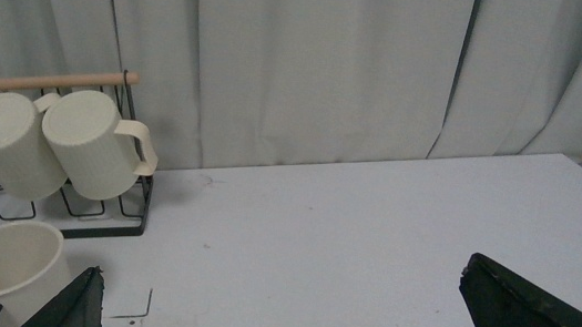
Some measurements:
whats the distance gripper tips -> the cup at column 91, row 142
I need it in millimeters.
Looks like 349 millimeters.
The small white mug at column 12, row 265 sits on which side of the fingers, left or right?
Confirmed: left.
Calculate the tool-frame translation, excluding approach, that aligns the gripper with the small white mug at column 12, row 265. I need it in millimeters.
Go 205 millimeters to the left and 205 millimeters down.
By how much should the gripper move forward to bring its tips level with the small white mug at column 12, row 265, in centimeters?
Still 22.5 centimeters.
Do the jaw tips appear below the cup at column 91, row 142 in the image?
Yes.
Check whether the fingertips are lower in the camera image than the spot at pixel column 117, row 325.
No.
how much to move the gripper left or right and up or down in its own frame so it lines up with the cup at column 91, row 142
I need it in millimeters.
The alignment correction needed for the cup at column 91, row 142 in the gripper's own frame is 139 millimeters to the left and 116 millimeters down.
